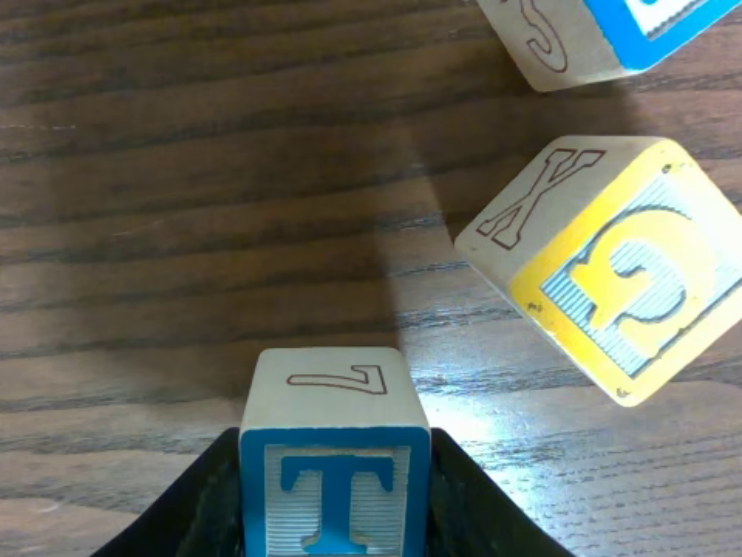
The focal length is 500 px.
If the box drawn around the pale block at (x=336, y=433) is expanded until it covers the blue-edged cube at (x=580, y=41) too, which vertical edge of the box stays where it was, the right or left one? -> left
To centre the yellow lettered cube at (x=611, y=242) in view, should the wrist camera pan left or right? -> right
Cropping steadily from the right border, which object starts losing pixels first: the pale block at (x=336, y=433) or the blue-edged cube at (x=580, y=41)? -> the blue-edged cube
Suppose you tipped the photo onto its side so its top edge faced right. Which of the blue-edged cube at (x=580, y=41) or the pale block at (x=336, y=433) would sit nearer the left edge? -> the pale block
